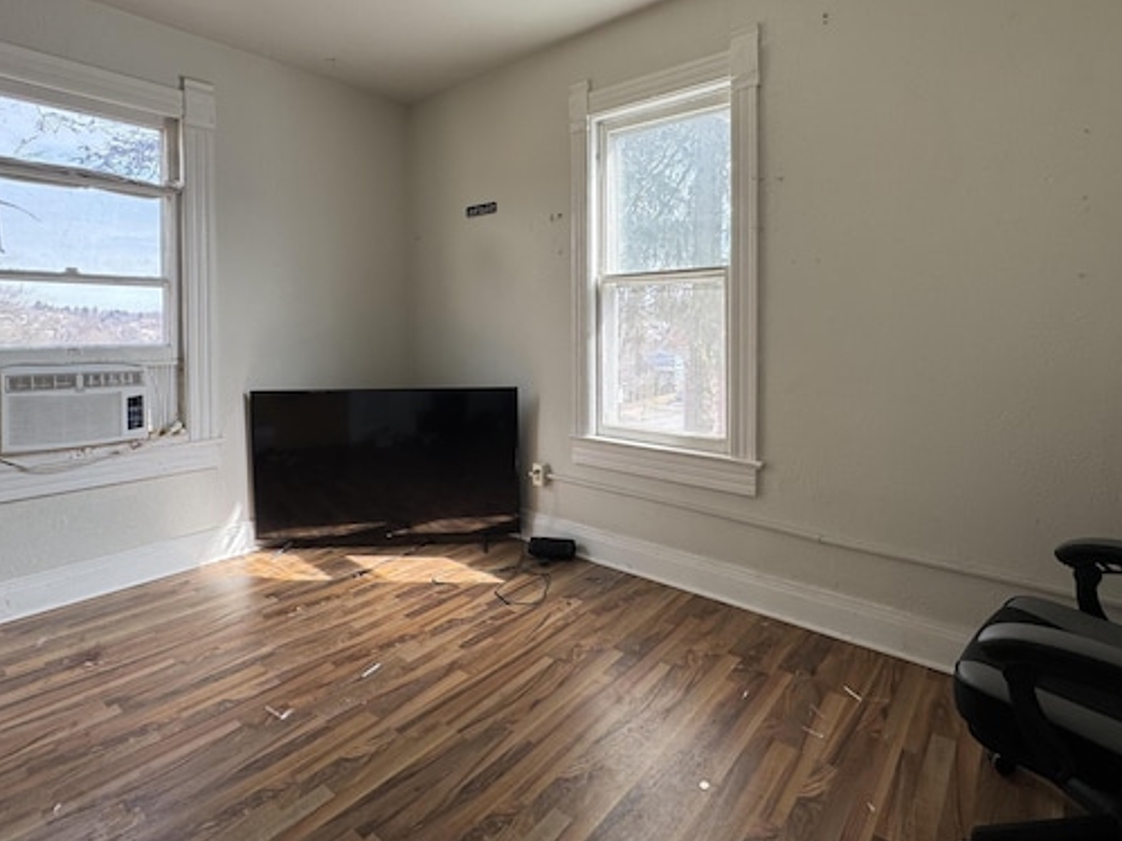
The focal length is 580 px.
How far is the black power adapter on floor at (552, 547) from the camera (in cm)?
302.1
